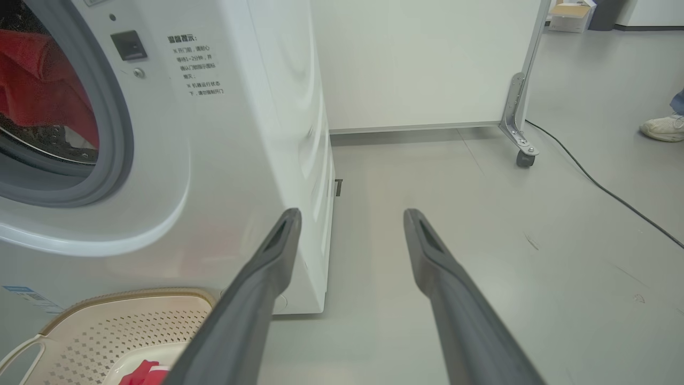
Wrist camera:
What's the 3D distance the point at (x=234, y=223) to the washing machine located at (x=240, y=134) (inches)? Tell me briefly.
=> I get 4.8in.
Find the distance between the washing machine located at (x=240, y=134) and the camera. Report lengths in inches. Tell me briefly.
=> 9.6in or so.
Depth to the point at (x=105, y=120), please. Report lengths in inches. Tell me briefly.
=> It's roughly 9.9in from the lens.
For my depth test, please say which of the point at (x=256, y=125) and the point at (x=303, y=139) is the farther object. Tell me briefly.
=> The point at (x=303, y=139) is farther.
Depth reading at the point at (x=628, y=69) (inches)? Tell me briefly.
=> 54.4in, roughly.
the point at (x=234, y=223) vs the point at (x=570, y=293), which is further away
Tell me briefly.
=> The point at (x=570, y=293) is more distant.
